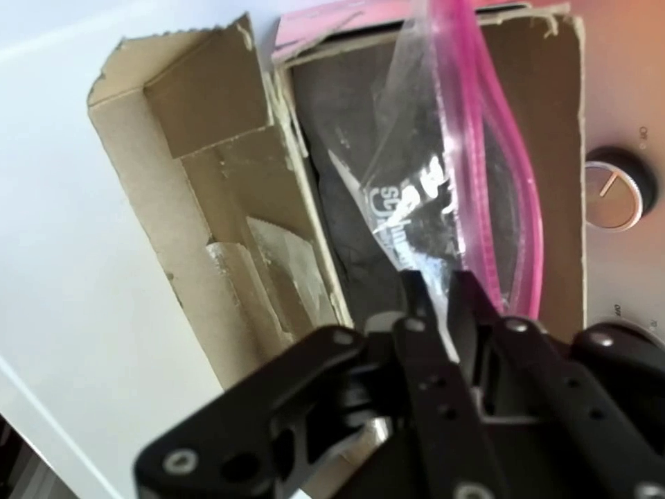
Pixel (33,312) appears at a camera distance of 17.8 in.
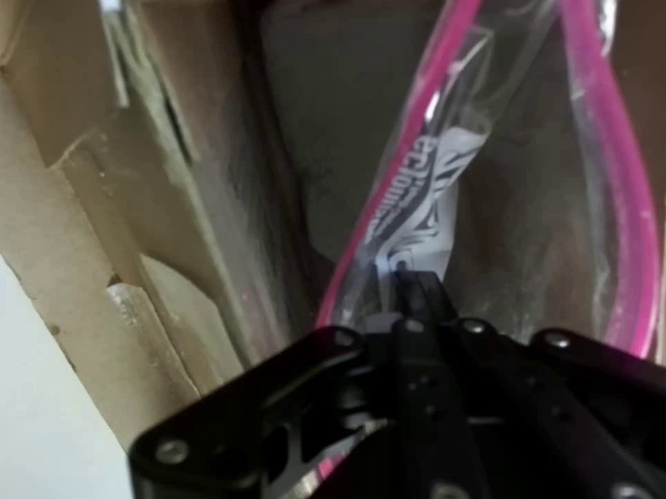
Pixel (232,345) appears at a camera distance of 5.1 in.
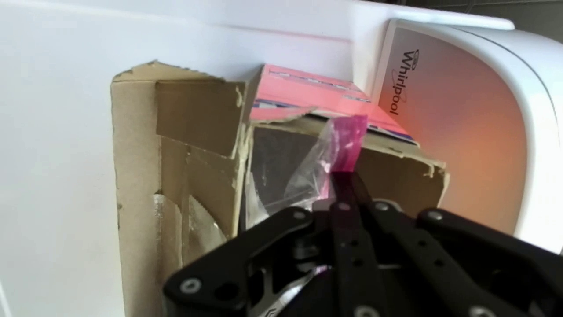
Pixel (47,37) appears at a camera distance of 12.8 in.
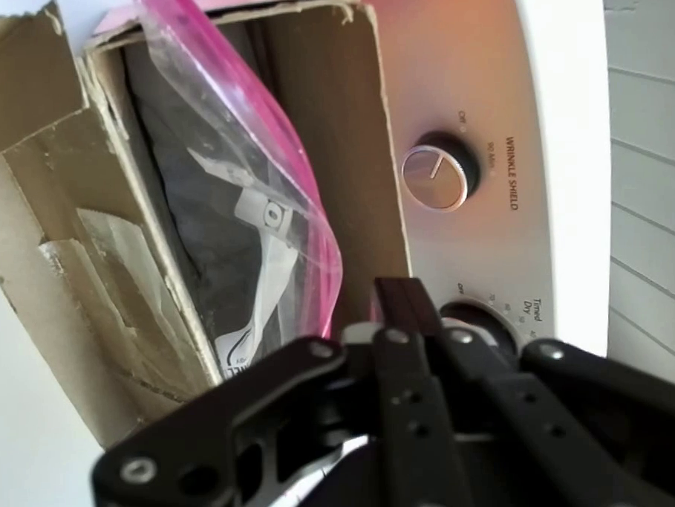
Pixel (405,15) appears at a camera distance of 12.7 in.
